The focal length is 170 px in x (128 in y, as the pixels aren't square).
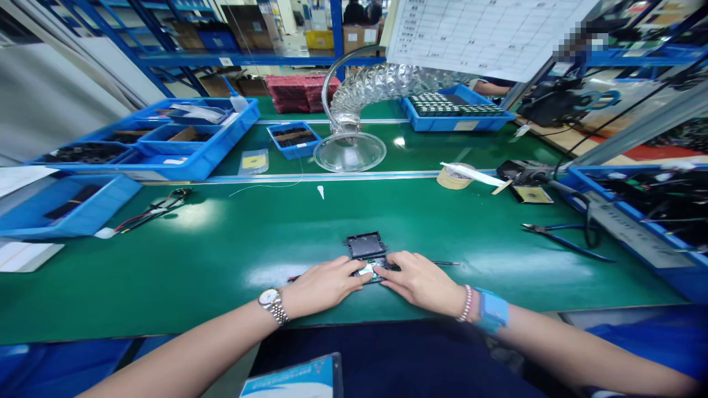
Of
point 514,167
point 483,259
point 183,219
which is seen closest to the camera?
point 483,259

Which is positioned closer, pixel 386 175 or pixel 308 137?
pixel 386 175

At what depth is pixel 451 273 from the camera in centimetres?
31.5

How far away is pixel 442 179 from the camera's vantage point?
457 mm

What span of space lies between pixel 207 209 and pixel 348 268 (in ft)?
1.33

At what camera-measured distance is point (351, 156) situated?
479mm

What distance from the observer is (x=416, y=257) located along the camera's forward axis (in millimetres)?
288

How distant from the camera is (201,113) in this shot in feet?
1.89

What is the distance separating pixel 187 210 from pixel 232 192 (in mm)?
114

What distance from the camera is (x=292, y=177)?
1.548ft

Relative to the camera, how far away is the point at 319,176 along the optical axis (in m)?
0.48

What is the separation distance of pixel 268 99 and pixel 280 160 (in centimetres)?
63.2

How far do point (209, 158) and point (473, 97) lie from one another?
1.12 m

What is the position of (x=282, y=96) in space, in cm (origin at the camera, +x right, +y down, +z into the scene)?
(-31.6, -58.2, 73.2)

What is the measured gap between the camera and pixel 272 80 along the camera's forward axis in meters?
0.71

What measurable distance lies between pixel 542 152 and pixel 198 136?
4.378 feet

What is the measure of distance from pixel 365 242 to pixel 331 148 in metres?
0.33

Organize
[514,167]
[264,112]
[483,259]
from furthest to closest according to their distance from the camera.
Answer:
[264,112]
[514,167]
[483,259]

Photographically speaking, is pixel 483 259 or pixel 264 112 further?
pixel 264 112

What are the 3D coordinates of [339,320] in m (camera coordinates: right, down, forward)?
(-0.026, 0.243, 0.264)

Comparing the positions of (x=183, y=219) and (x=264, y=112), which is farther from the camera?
(x=264, y=112)

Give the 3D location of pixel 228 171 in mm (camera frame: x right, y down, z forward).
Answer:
(-378, -111, 507)

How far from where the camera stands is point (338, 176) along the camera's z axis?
1.629 ft
